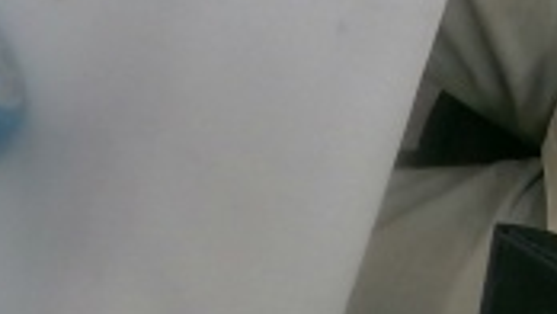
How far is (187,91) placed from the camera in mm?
306

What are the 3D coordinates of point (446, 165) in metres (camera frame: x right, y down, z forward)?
(0.117, 0.007, 0.541)

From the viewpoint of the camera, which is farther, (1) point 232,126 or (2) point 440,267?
(2) point 440,267

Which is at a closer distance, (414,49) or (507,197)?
(414,49)

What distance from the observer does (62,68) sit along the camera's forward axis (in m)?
0.29

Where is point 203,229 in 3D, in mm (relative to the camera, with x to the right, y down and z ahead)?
(-34, 33, 314)

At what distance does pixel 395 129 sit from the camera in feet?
1.07

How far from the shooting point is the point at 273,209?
1.047ft

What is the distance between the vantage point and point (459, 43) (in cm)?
50.8

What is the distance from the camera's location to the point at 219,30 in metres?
0.31

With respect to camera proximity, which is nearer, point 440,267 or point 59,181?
point 59,181

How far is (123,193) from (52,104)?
2.00 inches

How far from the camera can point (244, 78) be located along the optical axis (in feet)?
1.02

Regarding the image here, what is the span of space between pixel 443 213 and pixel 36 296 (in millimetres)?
279

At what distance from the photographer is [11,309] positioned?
0.990ft

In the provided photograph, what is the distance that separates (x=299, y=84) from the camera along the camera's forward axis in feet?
1.03

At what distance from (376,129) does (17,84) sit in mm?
159

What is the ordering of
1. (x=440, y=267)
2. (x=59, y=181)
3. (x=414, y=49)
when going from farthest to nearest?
(x=440, y=267) > (x=414, y=49) > (x=59, y=181)

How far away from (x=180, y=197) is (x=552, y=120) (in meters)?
0.29

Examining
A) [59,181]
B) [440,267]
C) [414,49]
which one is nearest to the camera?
[59,181]

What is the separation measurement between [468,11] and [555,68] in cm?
6.5

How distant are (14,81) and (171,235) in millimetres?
98

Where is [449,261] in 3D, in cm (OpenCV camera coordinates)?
(10.4, 6.6, 46.6)
